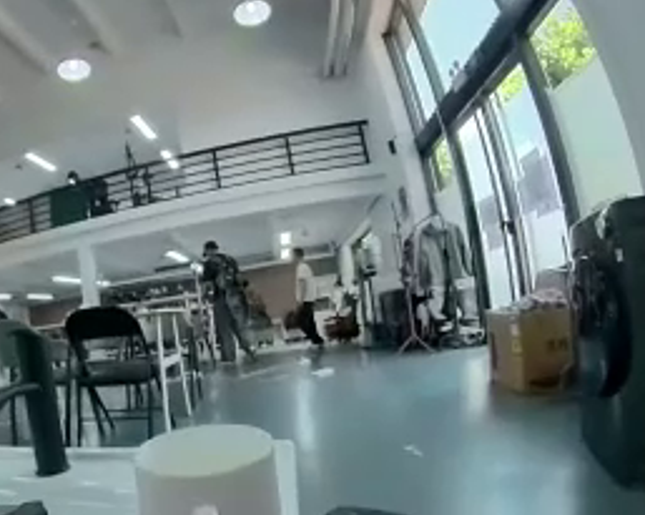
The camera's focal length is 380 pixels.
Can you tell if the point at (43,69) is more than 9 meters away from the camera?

No

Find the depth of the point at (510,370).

2.25 meters

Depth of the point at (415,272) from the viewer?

4.34 meters

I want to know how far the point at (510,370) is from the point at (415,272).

2.15 meters

